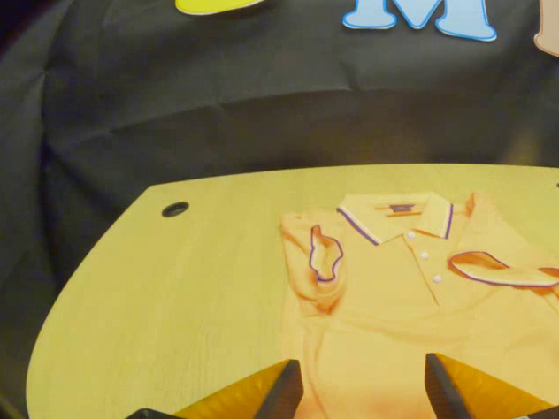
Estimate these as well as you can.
Does the spot at (393, 63) or the spot at (169, 245) sit farther from the camera? Reply in plain English.
Answer: Looking at the spot at (393, 63) and the spot at (169, 245), the one further back is the spot at (393, 63).
is the spot at (280, 252) nearer to camera compared to the spot at (444, 349)
Reply YES or NO.
Answer: NO
What is the depth value of the spot at (296, 104), in inches? Roughly is fine. Reply in plain English.
Answer: From where the picture was taken, the spot at (296, 104) is about 24 inches away.
How far does the spot at (154, 402) lie from the point of view of this shot, in inches? Roughly is fine. Reply in plain English.
Answer: Along the camera's viewing axis, the spot at (154, 402) is 7 inches out.
